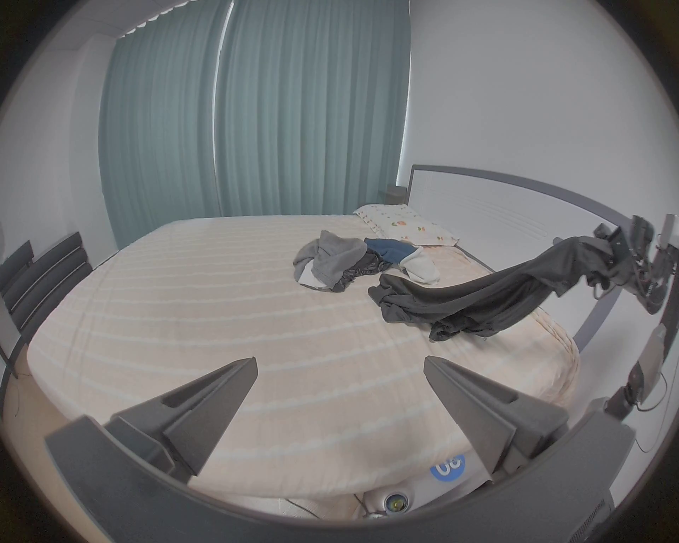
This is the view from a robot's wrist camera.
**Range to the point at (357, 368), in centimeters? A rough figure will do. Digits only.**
34

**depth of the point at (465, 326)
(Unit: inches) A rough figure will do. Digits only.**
14

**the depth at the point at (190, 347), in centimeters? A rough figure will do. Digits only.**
32

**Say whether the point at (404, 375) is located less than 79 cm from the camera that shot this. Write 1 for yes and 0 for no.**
1

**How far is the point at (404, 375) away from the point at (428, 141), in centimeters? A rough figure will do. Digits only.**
149

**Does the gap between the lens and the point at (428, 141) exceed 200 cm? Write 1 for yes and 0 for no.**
0

